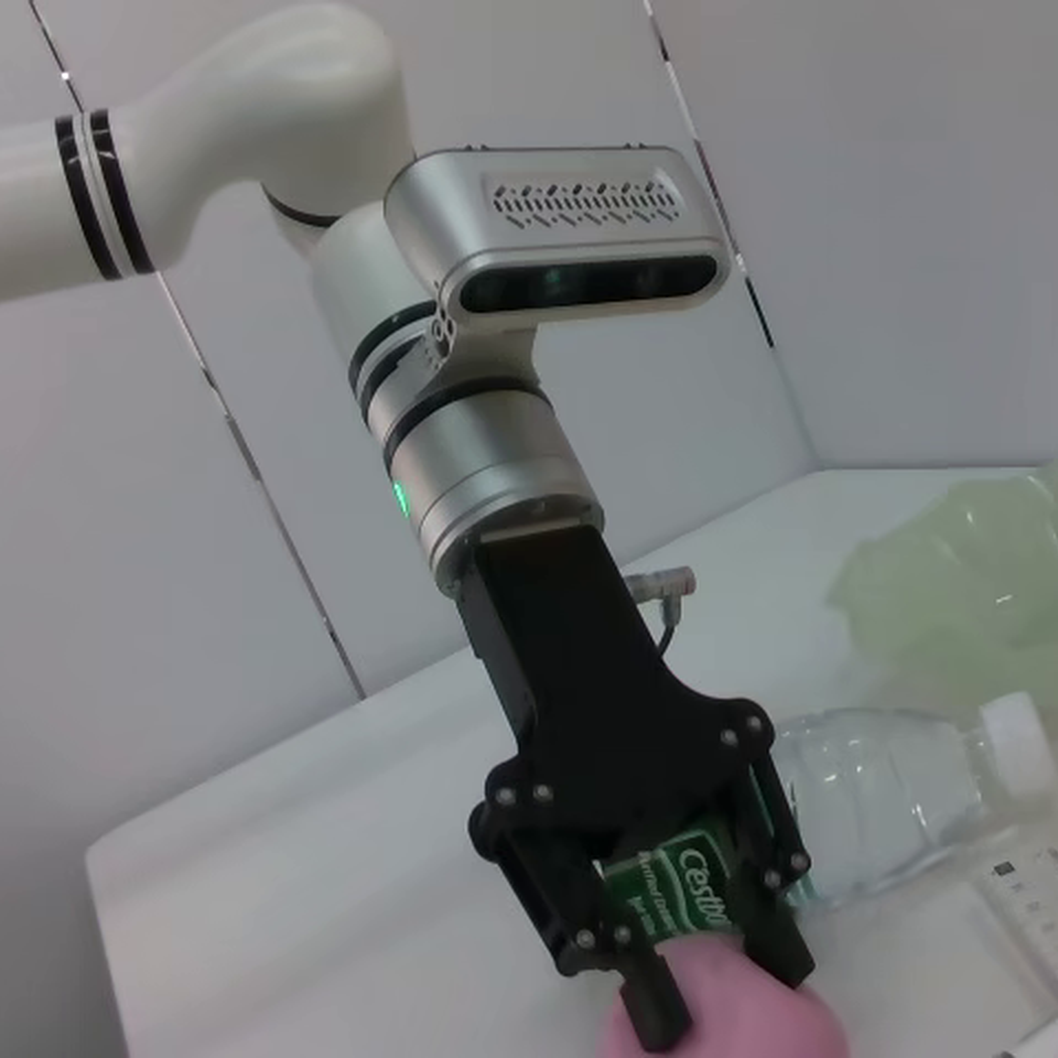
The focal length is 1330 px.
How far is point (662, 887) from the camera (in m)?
0.404
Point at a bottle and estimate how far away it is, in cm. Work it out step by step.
Pixel: (889, 787)
Opposite edges: (909, 713), (924, 869)
Span in the image = √((924 - 909)² + (869 - 713)²) = 157 px
True span ≈ 5.1 cm
Depth = focal length · true span / span in the image = 1330 · 5.1 / 157 = 43.2 cm
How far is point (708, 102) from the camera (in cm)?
100.0
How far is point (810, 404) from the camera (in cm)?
107.1
